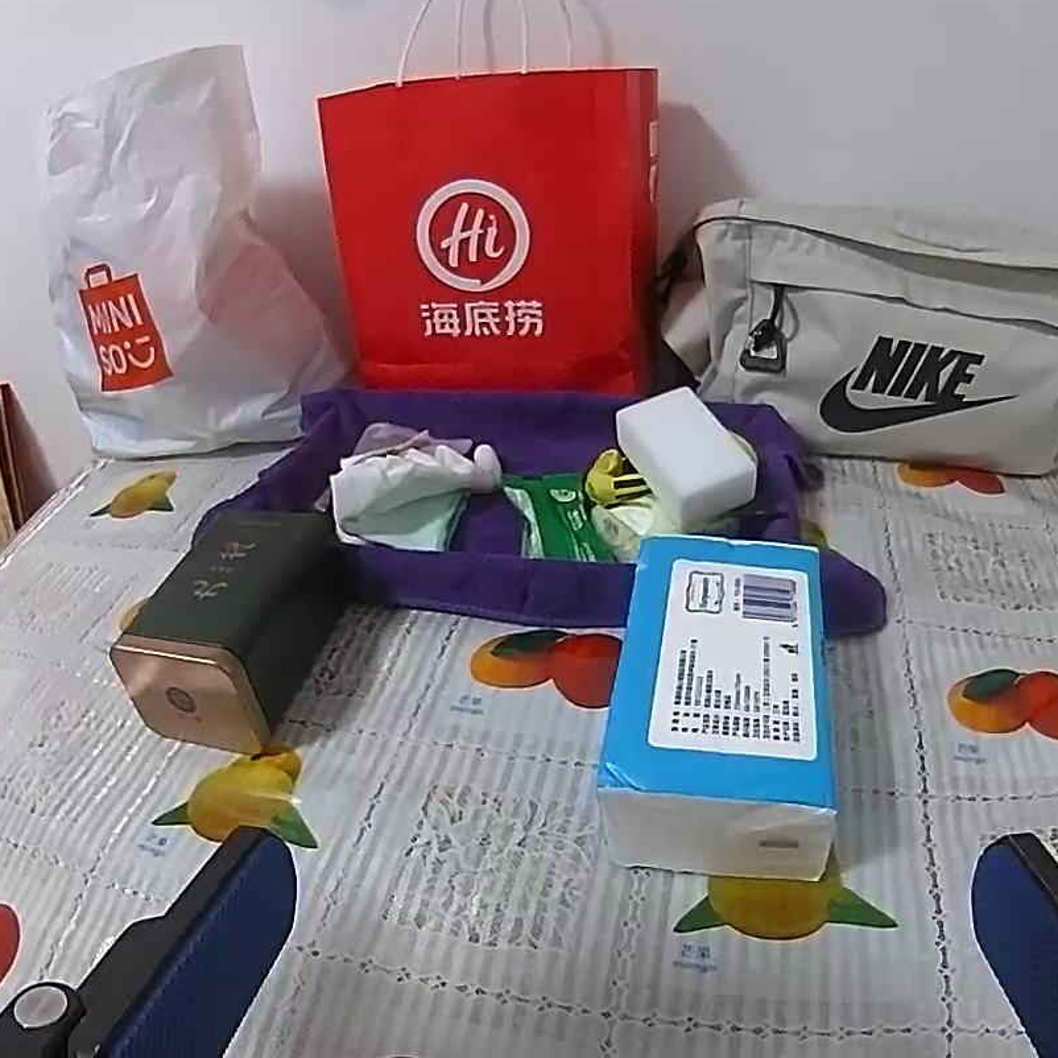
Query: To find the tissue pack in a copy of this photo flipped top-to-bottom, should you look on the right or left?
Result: right
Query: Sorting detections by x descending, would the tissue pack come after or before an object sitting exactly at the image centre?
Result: before
